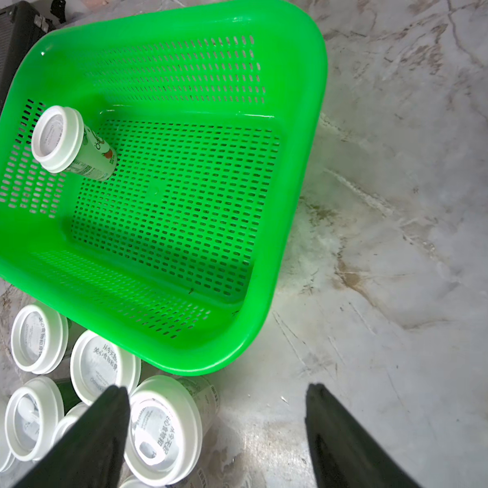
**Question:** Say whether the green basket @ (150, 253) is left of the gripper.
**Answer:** Yes

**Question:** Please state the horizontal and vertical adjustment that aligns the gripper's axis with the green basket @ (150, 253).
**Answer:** Left by 0.082 m, down by 0.070 m

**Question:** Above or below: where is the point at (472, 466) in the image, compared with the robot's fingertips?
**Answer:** Below

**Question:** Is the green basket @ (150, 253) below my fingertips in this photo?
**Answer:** No

